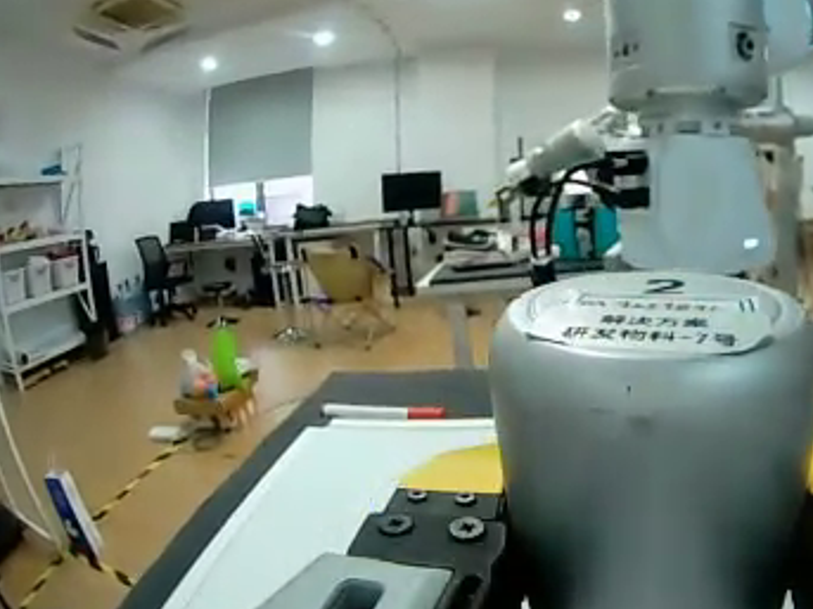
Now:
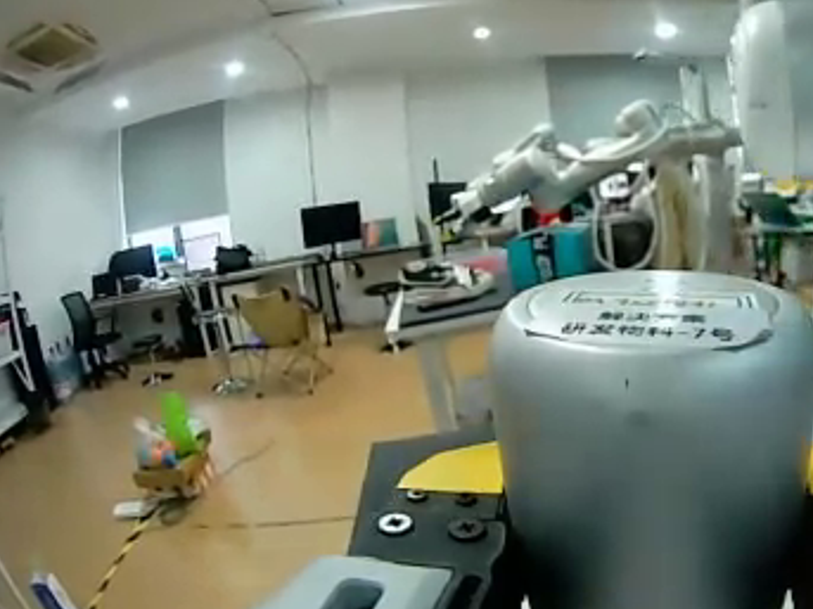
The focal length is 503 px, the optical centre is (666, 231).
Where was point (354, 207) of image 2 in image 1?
[435, 177]
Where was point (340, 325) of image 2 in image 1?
[412, 289]
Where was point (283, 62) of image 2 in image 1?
[372, 34]
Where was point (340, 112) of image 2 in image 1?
[429, 84]
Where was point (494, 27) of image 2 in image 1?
[585, 9]
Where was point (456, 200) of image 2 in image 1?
[509, 170]
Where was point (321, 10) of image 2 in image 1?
out of view
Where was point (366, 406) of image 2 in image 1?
[419, 366]
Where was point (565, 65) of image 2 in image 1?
hidden
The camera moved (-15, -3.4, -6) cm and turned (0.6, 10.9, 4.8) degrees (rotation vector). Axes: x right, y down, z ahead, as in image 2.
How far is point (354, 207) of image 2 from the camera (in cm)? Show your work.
In image 1: (435, 177)
Lens distortion: too large to triangulate
Depth ≈ 389.1 cm
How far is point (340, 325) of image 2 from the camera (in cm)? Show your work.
In image 1: (412, 289)
Lens distortion: too large to triangulate
Depth ≈ 402.6 cm
